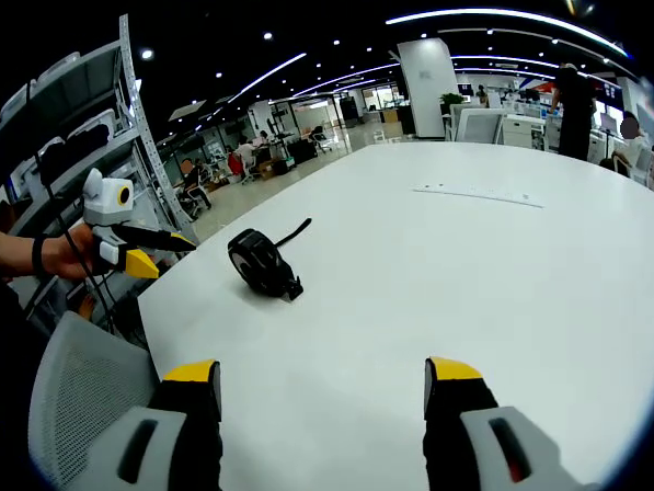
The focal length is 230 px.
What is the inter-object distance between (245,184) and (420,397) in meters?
5.349

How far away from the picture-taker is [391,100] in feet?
16.442

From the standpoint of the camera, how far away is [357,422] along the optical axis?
0.148 metres

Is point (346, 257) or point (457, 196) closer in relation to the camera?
point (346, 257)

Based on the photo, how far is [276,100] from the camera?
529.6cm

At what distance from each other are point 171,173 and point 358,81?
5.303 metres

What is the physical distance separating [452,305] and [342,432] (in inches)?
6.66

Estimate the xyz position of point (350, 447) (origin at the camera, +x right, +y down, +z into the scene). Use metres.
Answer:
(0.019, 0.157, 0.129)

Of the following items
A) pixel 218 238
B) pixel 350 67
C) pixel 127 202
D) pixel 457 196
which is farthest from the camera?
pixel 350 67

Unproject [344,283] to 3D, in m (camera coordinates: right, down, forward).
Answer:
(0.023, 0.049, 0.299)

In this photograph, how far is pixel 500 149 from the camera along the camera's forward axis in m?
0.647

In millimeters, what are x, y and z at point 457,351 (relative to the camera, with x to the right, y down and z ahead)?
(121, 97, 174)

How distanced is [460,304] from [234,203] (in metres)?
4.089

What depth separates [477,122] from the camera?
83.7 centimetres

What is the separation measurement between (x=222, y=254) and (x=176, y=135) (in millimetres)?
6608

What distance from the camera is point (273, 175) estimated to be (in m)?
4.739

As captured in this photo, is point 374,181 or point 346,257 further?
point 374,181

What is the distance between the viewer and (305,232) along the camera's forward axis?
0.452 metres

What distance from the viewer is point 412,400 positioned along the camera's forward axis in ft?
0.494

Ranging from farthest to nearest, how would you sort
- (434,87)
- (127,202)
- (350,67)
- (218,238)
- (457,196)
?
(350,67), (434,87), (218,238), (457,196), (127,202)

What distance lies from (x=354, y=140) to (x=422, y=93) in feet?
6.881

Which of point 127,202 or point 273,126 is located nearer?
point 127,202

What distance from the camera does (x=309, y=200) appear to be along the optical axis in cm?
60.6
